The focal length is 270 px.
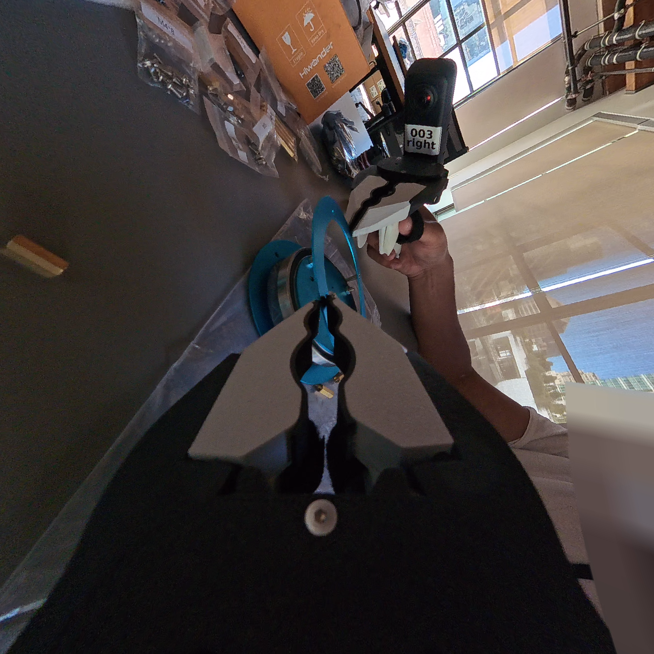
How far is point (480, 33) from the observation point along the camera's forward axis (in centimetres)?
423.0

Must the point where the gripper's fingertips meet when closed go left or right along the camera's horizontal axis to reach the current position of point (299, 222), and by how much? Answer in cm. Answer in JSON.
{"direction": "left", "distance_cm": 2.6}

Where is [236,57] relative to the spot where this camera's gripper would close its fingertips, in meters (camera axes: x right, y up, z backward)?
(-0.078, 0.218, -0.084)

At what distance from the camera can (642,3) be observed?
10.314ft

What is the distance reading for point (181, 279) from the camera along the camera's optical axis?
14.4 centimetres

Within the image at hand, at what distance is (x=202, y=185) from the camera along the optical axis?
173mm

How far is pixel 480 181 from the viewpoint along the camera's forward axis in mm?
4561

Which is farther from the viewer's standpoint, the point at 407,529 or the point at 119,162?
the point at 119,162

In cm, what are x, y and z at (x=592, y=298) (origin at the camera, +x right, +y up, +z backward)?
(179.8, 19.5, -186.1)

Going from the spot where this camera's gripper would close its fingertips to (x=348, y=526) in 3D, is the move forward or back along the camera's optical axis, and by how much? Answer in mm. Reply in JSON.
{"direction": "back", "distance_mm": 104}

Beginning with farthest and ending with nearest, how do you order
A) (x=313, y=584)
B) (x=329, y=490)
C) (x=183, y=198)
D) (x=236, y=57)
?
(x=236, y=57) > (x=329, y=490) > (x=183, y=198) > (x=313, y=584)

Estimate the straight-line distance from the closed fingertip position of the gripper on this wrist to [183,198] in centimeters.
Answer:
10.2

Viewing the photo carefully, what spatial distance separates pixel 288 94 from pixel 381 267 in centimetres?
23.9

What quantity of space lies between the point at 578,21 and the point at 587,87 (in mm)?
836

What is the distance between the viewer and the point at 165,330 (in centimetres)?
13.0

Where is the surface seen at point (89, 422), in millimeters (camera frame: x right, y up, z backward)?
(-86, -34, -99)

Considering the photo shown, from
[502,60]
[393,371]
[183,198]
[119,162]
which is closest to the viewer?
[393,371]

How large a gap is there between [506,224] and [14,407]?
12.963 feet

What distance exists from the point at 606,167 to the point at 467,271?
182.3 cm

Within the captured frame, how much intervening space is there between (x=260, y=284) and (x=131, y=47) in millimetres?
150

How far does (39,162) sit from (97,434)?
108mm

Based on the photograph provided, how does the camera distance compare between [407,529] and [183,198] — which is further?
[183,198]

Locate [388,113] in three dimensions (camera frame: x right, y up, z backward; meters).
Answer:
(0.449, 1.546, -1.991)

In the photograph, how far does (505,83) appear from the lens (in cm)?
449.8

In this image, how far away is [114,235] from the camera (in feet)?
0.40

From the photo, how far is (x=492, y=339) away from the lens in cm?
209.3

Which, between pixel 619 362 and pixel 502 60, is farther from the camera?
pixel 502 60
